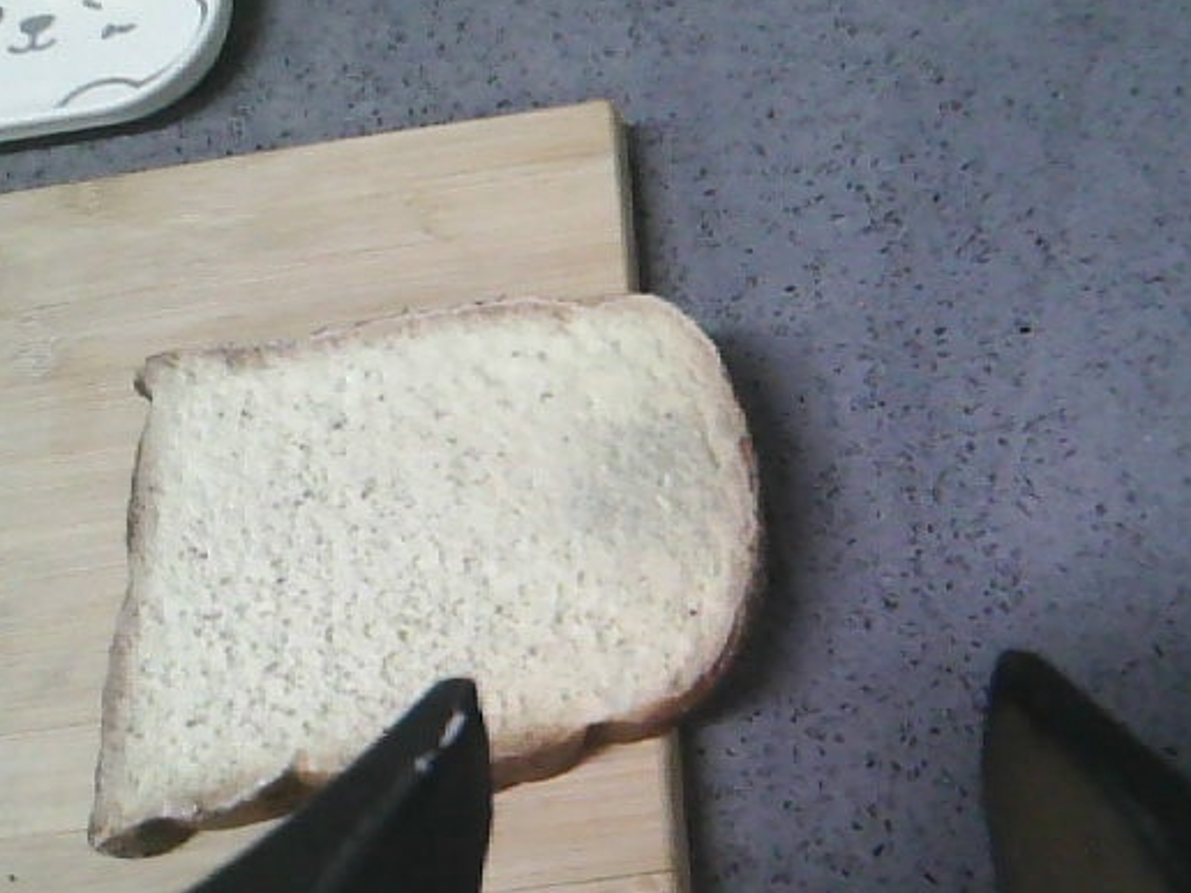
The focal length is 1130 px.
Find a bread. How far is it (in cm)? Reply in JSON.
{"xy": [495, 492], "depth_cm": 24.6}
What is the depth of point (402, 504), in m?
0.25
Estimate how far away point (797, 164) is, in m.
0.31
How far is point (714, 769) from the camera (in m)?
0.25
